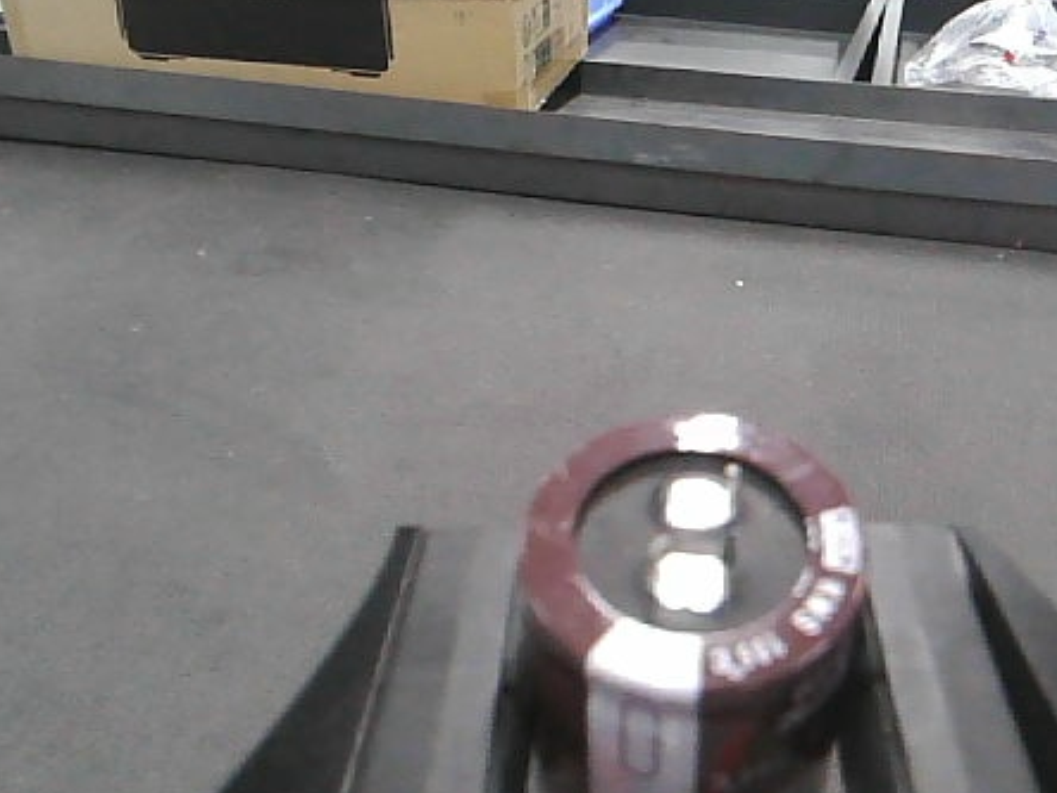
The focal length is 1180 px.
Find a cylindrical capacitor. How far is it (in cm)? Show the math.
Location: (693, 558)
Edge pixels: (527, 658), (848, 658)
Apparent size = 848 - 527 = 321 px
Physical size: about 2.5 cm
Depth = focal length * physical size / apparent size = 1180 * 2.5 / 321 = 9.2 cm
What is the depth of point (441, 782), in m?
0.080
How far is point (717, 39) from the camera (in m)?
1.710
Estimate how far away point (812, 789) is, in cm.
10.4
